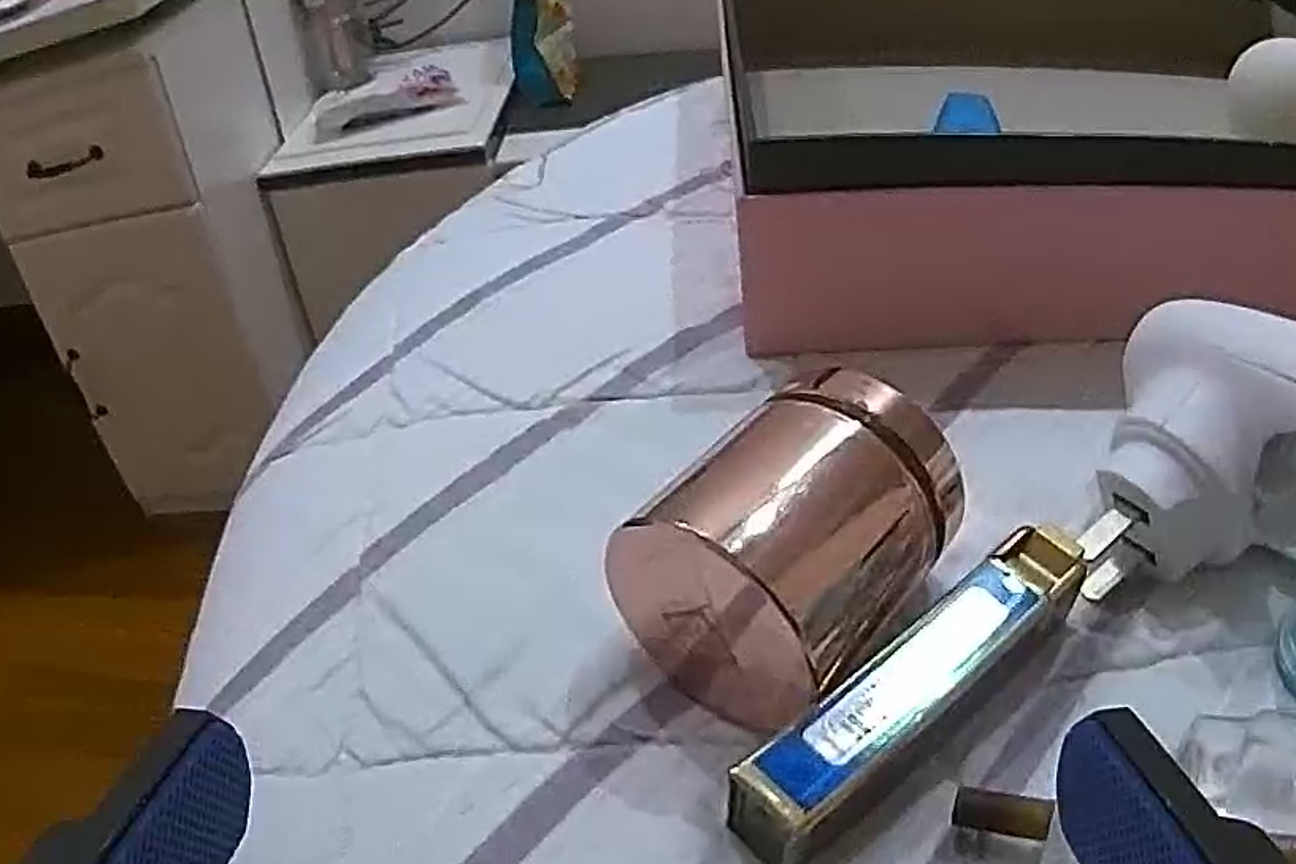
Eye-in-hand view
Input: If the image were spun a whole turn in its own plane, would the white ball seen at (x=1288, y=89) lie to the right or left of the copper jar?
Output: right
Input: After img = np.fliplr(img), which side of the copper jar is the white ball on, right or left?
Output: left
Input: Would a line sliding down from the top of the photo reach the white ball before the copper jar?
Output: yes
